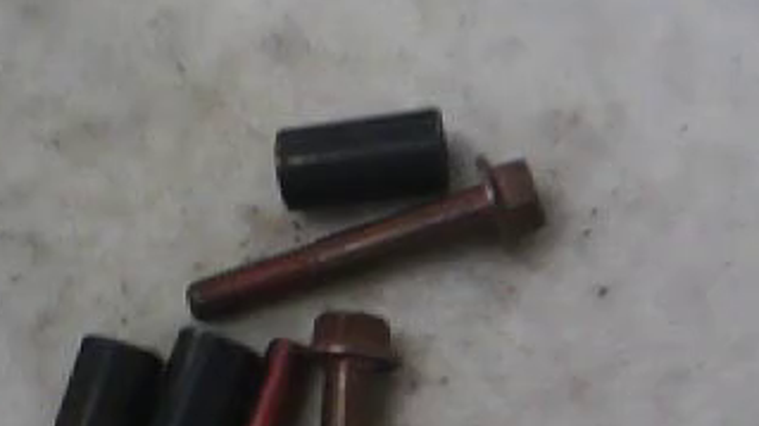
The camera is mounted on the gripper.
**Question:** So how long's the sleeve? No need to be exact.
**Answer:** It comes to about 3 cm.

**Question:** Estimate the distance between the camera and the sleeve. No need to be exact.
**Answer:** Around 23 cm.

